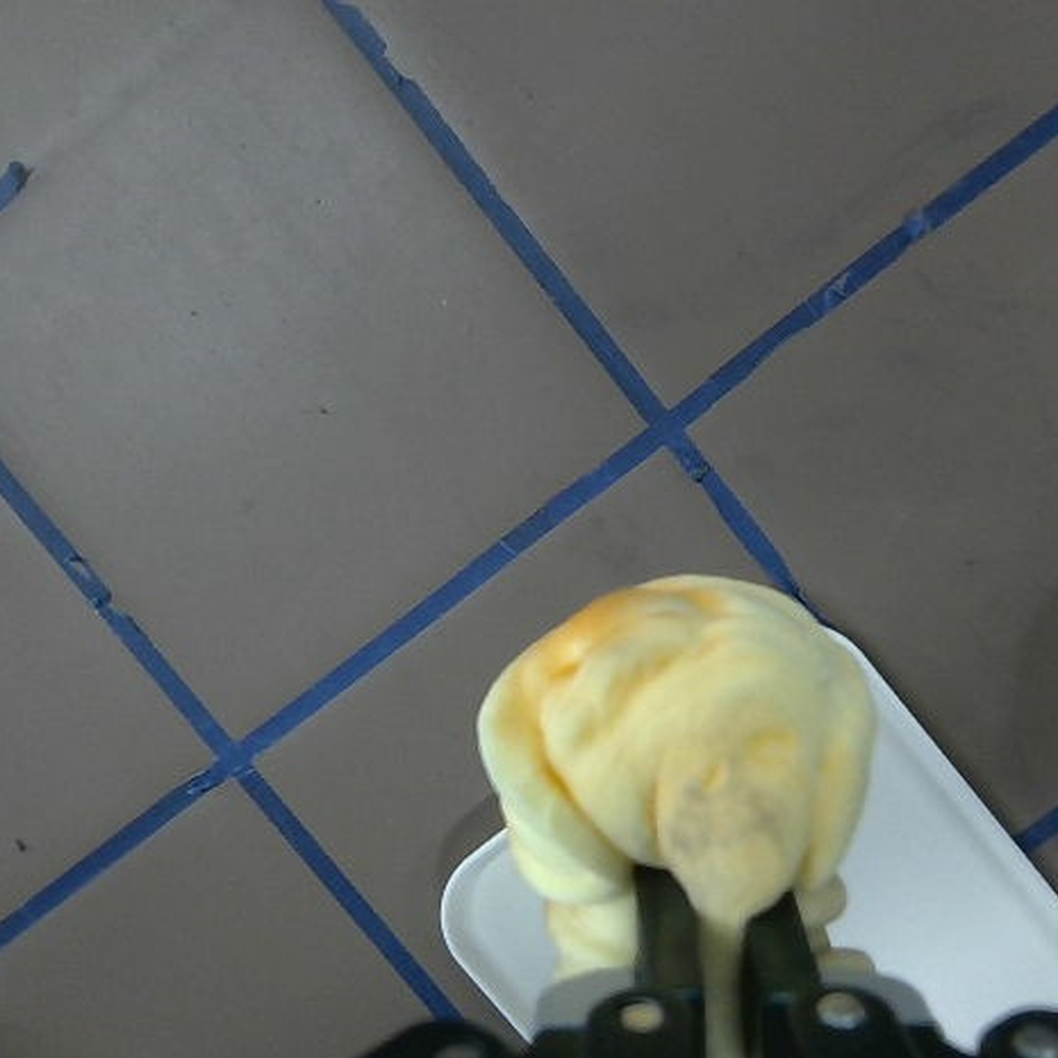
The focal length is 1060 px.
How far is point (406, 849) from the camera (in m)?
0.469
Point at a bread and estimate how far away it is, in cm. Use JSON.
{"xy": [685, 729], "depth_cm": 15.7}
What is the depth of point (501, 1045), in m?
0.109
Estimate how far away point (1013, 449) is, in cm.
44.0
